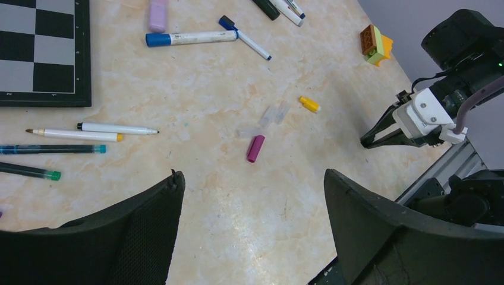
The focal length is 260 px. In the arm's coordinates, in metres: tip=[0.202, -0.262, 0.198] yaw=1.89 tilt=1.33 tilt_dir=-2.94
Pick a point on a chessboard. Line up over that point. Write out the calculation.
Chessboard: pixel (41, 53)
Where the gripper would land: (191, 219)
Gap right in the image ≈ -0.186 m
Gap up in the image ≈ 0.158 m
Image right, in the arm's axes = (cos(yaw), sin(yaw)) = (cos(1.89), sin(1.89)) = (-0.314, 0.949)
Image up, in the arm's axes = (-sin(yaw), cos(yaw)) = (-0.949, -0.314)
Move = gap right · image right + gap up · image up = -0.186 · (-0.314, 0.949) + 0.158 · (-0.949, -0.314) = (-0.092, -0.226) m
New position = tip + move = (0.202, -0.262) + (-0.092, -0.226) = (0.110, -0.488) m
Distance to move = √((-0.092)² + (-0.226)²) = 0.244 m
Lined up already (within 0.02 m)? 0.244 ≥ 0.02, so no
